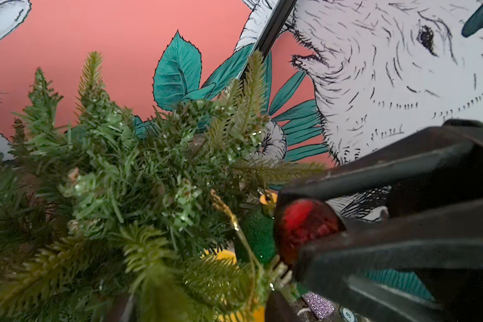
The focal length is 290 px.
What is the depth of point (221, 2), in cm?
64.6
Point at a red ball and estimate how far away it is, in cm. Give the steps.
Pixel: (309, 221)
Edges: (277, 244), (330, 207)
Apparent size = √((330 − 277)² + (244 − 207)²) = 65 px
True size ≈ 2.5 cm
Depth = focal length × true size / apparent size = 290 × 2.5 / 65 = 11.2 cm
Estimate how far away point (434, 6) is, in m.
0.55
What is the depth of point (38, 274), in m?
0.12
